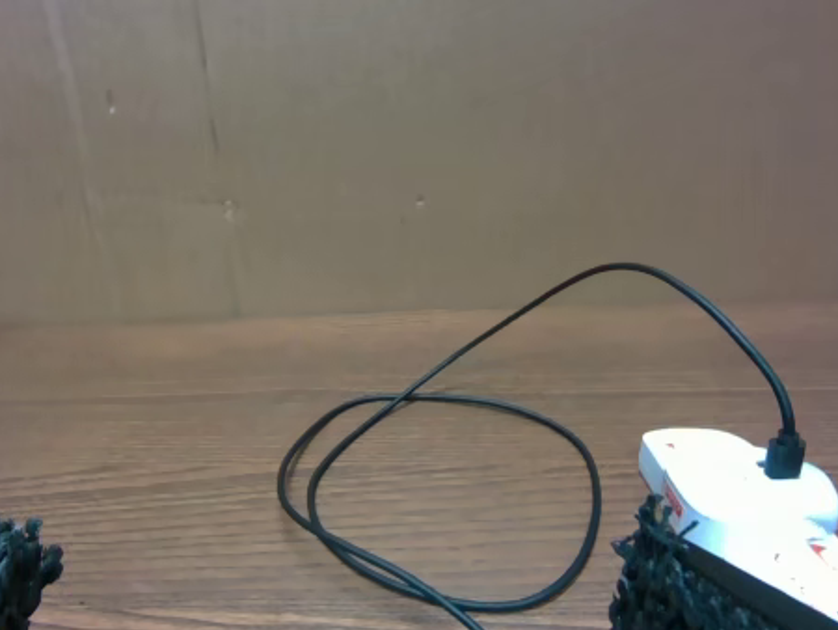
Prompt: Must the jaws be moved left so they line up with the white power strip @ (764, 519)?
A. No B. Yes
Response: A.

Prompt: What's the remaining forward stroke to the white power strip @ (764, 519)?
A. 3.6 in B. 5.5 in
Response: B.

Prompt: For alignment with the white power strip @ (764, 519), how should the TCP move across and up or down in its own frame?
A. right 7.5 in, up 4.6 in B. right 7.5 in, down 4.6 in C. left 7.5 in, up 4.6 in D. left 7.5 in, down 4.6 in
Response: B.

